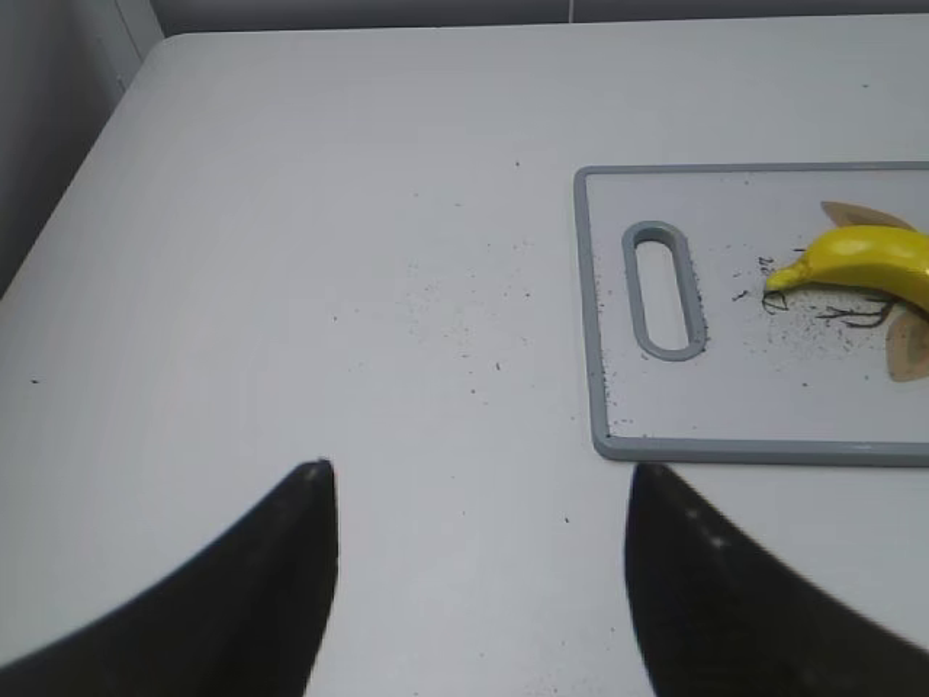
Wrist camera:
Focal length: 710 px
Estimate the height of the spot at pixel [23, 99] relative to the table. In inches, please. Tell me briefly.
Its height is 1.2 inches.
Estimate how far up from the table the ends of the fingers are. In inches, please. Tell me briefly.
The drop is 8.6 inches.
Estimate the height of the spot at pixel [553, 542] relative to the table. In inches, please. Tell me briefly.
It's 0.0 inches up.
